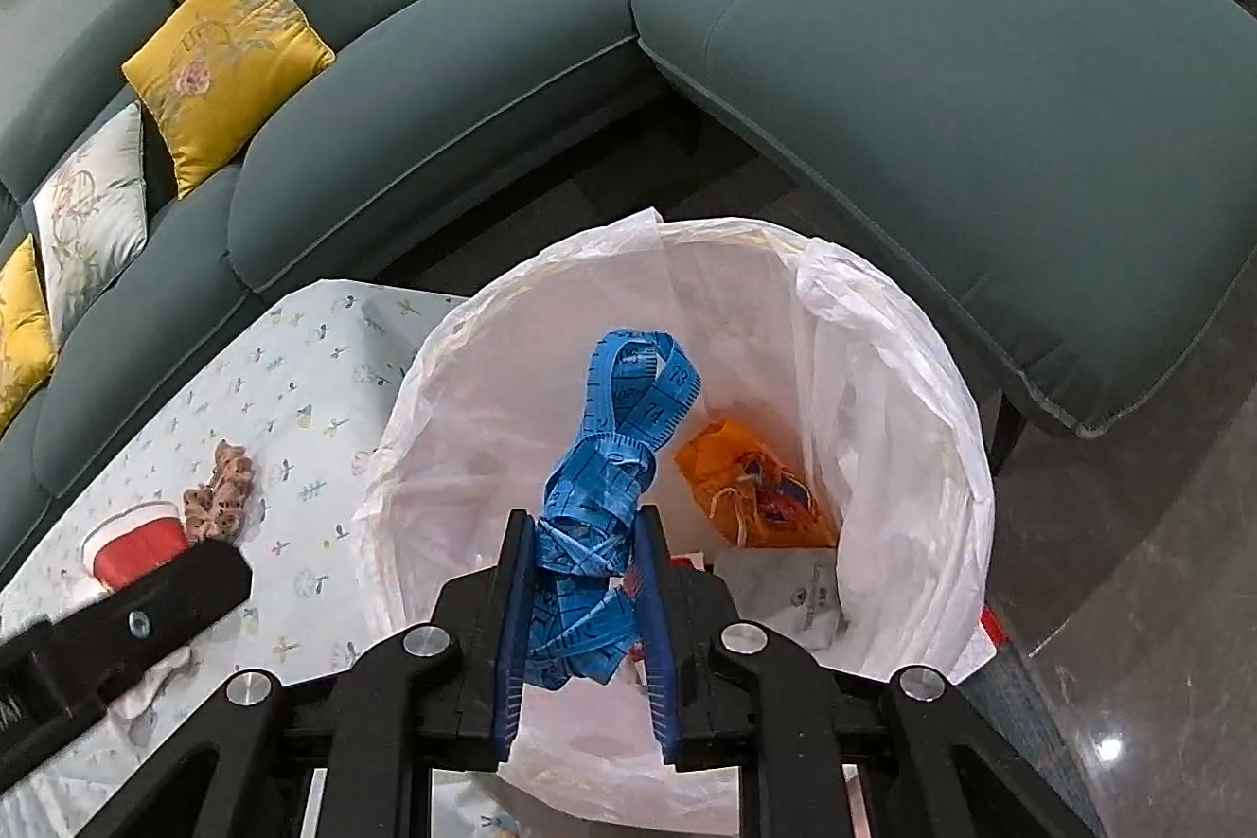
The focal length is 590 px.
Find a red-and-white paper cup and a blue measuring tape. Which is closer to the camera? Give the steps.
Red-and-white paper cup: at (131, 544), depth ≈ 28.8 cm
Blue measuring tape: at (640, 378), depth ≈ 12.5 cm
Depths: 12.5 < 28.8
Closer to the camera: blue measuring tape
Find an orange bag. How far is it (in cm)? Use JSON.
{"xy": [746, 490], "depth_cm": 38.4}
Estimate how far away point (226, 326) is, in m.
0.784
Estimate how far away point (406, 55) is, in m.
0.762
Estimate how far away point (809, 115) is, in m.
0.445
